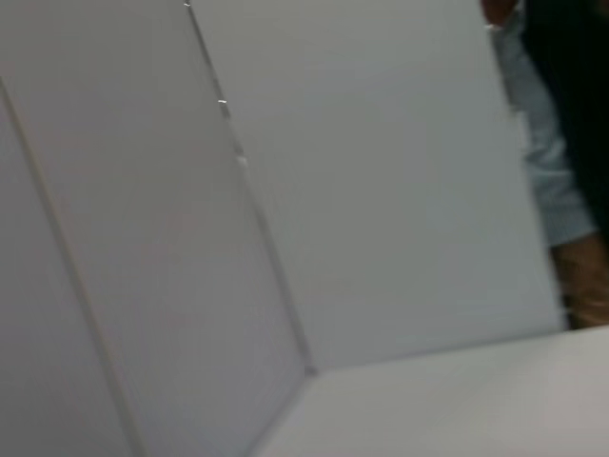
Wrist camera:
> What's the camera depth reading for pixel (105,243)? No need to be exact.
63 centimeters
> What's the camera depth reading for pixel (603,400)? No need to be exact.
63 centimeters
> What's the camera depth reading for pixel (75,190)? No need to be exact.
61 centimeters
